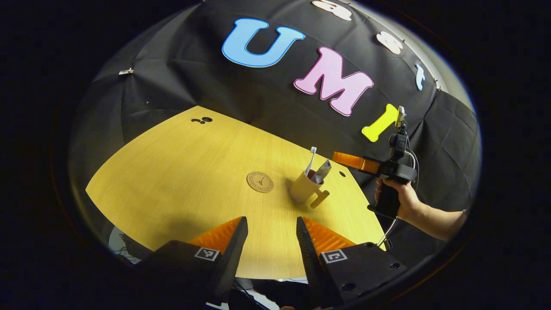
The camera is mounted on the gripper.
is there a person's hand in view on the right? yes, holding a black device
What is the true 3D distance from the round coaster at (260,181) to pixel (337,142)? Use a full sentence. The segment joining the round coaster at (260,181) and pixel (337,142) has a length of 22.3 in.
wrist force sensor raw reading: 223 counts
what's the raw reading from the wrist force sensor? 223 counts
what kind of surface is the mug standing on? a light wooden table
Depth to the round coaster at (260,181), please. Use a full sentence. Measured from the camera, the round coaster at (260,181) is 16.8 in away.
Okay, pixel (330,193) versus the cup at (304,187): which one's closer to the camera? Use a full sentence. Between pixel (330,193) and the cup at (304,187), the one more in the foreground is the cup at (304,187).
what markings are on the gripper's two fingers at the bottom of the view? small black and white square tags
